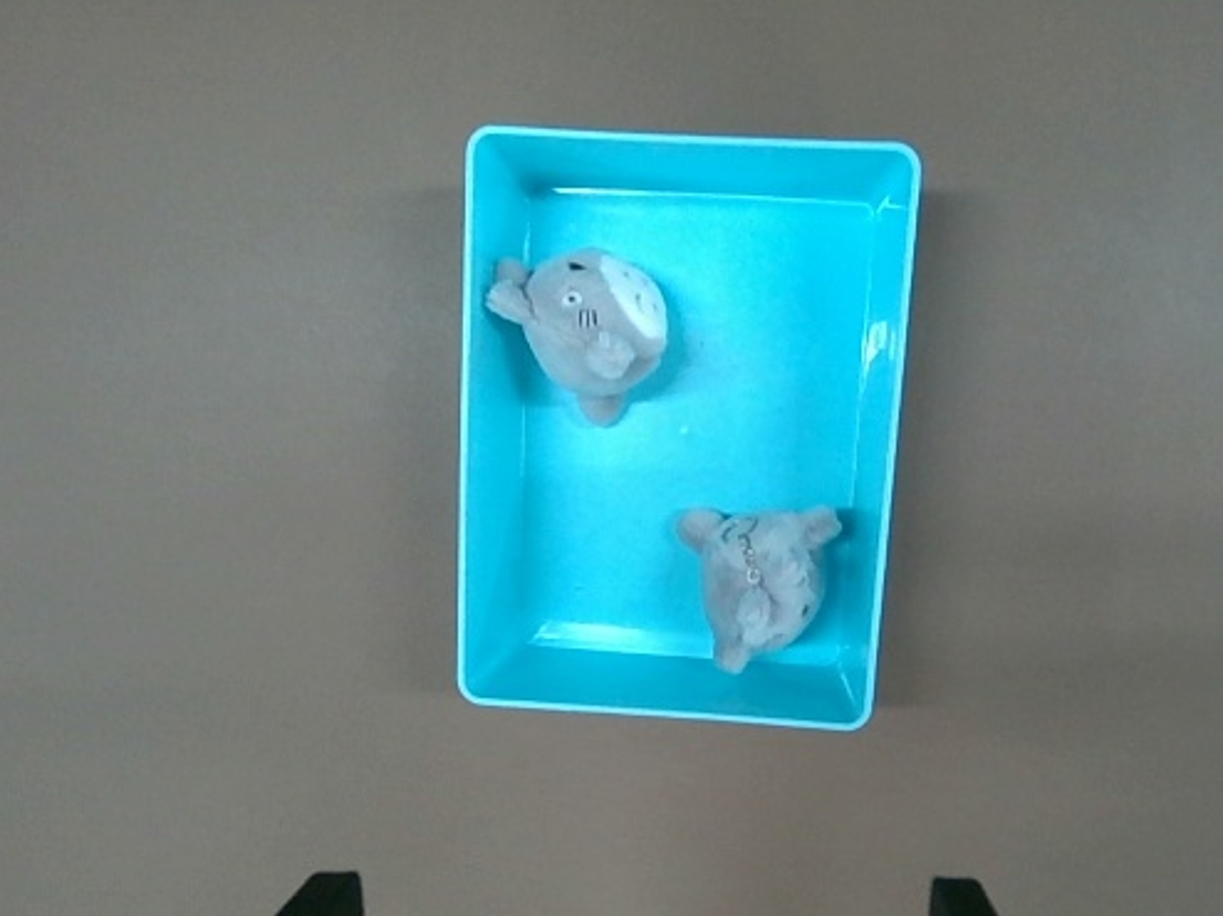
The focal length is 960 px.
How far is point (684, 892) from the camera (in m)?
0.69
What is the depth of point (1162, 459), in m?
0.62
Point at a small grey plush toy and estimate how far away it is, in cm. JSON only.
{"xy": [590, 313], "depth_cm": 54.2}
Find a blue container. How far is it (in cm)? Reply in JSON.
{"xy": [773, 243], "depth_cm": 60.9}
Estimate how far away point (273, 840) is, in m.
0.69
